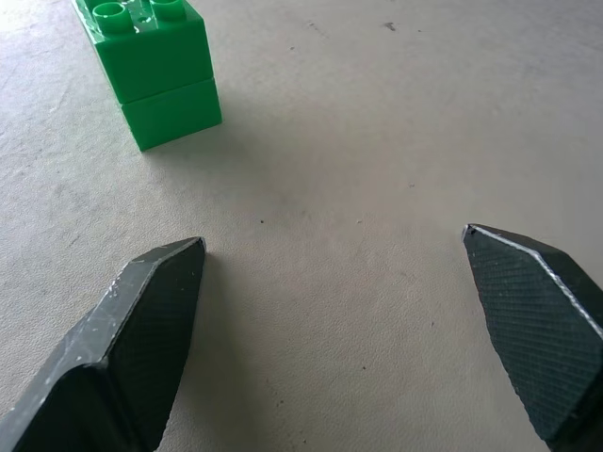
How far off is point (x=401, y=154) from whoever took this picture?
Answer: about 13.1 cm
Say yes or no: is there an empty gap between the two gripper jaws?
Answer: Yes, the jaws are apart with nothing held between them.
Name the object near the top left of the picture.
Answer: Green toy building bricks, stacked.
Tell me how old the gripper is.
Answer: Can't tell from the photo.
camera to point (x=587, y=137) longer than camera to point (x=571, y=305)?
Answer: yep
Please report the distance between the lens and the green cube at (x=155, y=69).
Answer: about 11.0 cm
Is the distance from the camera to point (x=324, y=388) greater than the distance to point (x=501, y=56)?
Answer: nope
